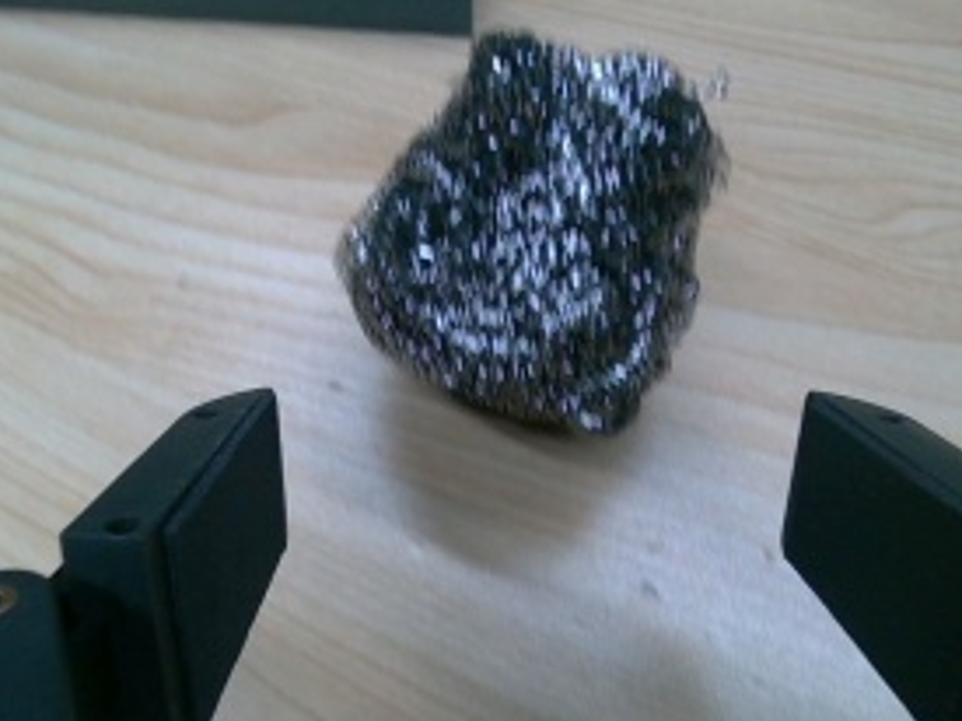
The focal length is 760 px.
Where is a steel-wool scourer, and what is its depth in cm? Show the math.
Location: (536, 232)
Opposite edges: (445, 388), (663, 61)
Apparent span = √((663 - 445)² + (388 - 61)²) = 393 px
Real span ≈ 5.9 cm
Distance from the camera = focal length · real span / apparent span = 760 · 5.9 / 393 = 11.4 cm
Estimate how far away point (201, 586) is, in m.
0.074
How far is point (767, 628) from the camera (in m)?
0.128
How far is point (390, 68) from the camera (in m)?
0.203
